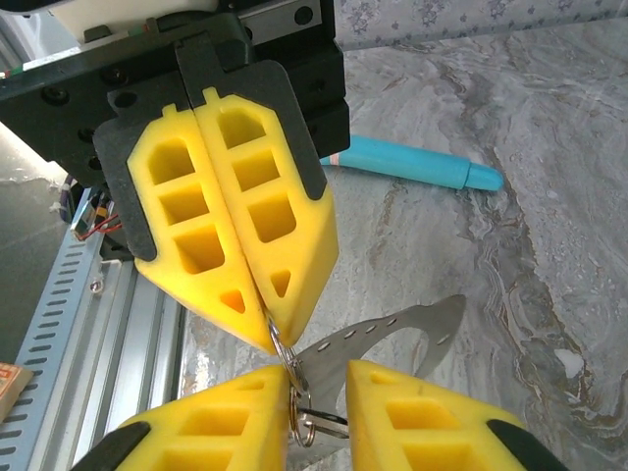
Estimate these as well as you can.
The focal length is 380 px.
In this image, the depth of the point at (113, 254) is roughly 37 cm.
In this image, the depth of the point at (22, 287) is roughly 36 cm.
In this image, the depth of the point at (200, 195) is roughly 10 cm.
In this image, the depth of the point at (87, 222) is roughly 39 cm.
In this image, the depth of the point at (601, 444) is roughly 25 cm.
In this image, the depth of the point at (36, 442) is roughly 27 cm.
